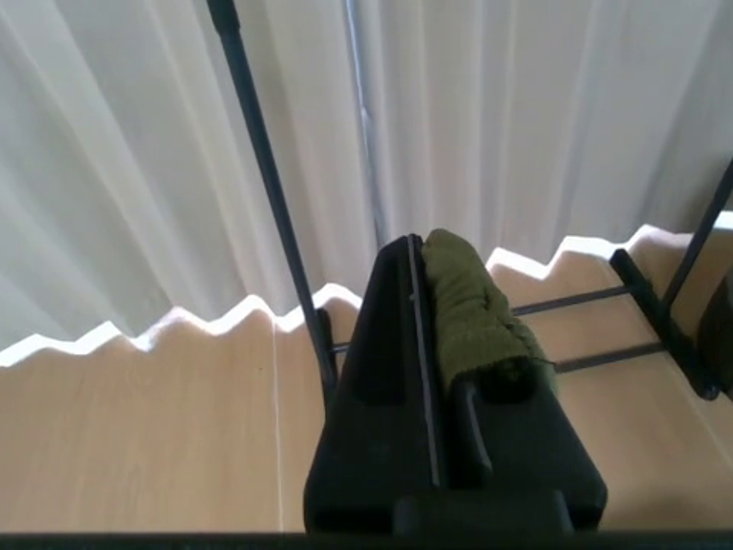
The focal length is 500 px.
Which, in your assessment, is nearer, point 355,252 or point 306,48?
point 306,48

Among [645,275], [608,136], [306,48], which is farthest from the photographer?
[645,275]

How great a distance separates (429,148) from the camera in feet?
3.082

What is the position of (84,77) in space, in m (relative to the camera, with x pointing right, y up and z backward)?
(-0.411, 0.289, -0.739)

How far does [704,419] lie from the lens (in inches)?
36.25

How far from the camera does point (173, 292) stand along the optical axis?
1158mm

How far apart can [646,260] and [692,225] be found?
0.474ft

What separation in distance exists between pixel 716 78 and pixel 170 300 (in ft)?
4.013

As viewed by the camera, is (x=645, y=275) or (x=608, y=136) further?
(x=645, y=275)

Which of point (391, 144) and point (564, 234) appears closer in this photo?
point (391, 144)

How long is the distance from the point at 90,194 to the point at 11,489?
610 millimetres

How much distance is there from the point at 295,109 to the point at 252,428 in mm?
630

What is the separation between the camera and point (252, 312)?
1.220m

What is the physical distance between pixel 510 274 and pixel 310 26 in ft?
2.406

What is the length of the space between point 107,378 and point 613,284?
3.877 ft

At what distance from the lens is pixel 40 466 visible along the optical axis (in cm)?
103.1

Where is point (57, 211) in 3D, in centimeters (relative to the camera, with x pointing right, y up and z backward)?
(-56.5, 11.7, -92.9)

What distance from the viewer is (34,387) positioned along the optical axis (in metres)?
1.156

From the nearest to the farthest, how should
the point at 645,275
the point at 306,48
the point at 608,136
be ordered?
1. the point at 306,48
2. the point at 608,136
3. the point at 645,275

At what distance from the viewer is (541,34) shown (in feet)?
2.611

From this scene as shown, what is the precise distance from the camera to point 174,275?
1.102 m

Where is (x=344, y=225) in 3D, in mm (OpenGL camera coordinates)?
(-47, 104, -1038)

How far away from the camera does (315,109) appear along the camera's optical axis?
0.851 m
